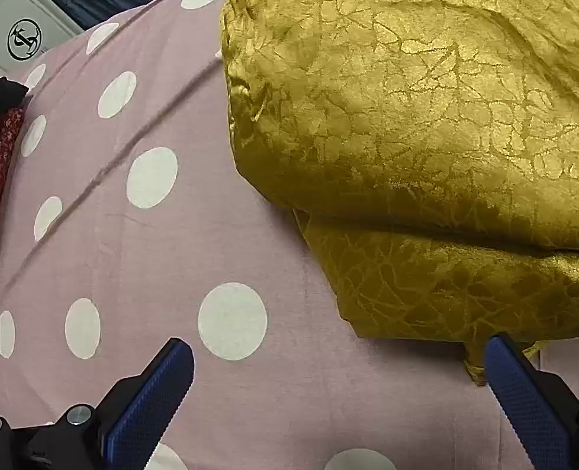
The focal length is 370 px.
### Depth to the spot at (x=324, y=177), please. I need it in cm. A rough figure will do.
23 cm

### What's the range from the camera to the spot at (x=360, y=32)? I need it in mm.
201 mm

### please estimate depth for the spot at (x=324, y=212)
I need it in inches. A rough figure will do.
10 in

